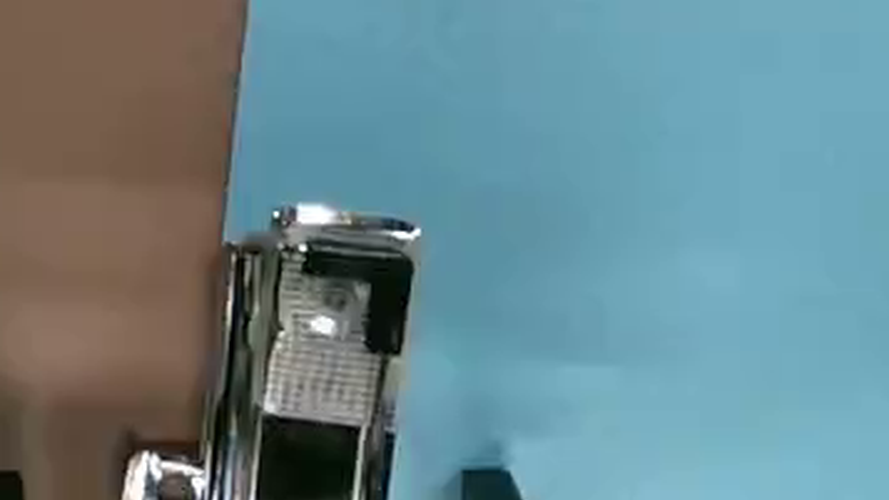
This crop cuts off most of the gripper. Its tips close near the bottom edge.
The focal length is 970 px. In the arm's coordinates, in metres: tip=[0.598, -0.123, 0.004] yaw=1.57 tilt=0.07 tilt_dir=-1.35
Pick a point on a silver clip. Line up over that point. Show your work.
Silver clip: pixel (307, 436)
Where the gripper would land: (251, 493)
Offset right in the picture ~ 0.011 m
Offset up in the picture ~ 0.015 m
Picture right, in the arm's axes = (cos(yaw), sin(yaw)) = (cos(1.57), sin(1.57)) = (0.001, 1.000)
Picture up, in the arm's axes = (-sin(yaw), cos(yaw)) = (-1.000, 0.001)
Move = offset right * picture right + offset up * picture up = 0.011 * (0.001, 1.000) + 0.015 * (-1.000, 0.001) = (-0.015, 0.011) m
New position = tip + move = (0.598, -0.123) + (-0.015, 0.011) = (0.583, -0.112) m
Distance to move = sqrt((-0.015)**2 + 0.011**2) = 0.019 m
Lined up already (within 0.02 m)? 0.019 < 0.02, so yes
